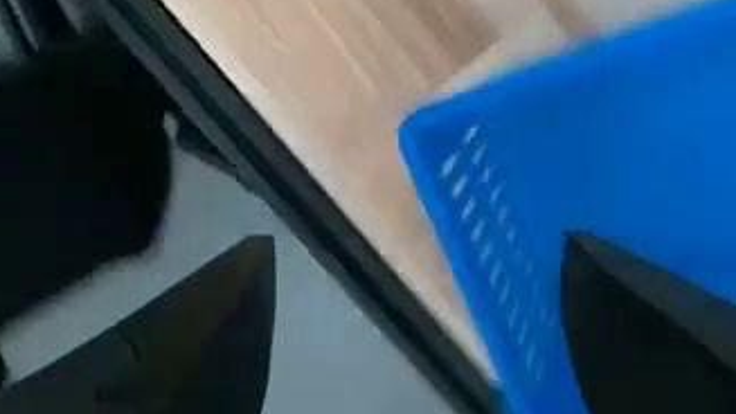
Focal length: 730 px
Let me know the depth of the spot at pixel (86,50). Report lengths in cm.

26.7 cm

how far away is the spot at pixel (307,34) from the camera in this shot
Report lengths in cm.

24.5 cm

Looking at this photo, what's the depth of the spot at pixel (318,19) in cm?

24.2 cm

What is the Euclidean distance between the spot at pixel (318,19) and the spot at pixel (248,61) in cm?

3.0 cm

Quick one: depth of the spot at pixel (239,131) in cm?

26.6 cm

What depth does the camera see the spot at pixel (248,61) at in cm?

25.3 cm

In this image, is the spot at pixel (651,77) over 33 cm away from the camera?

no

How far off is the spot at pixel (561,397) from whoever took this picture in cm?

22.5 cm

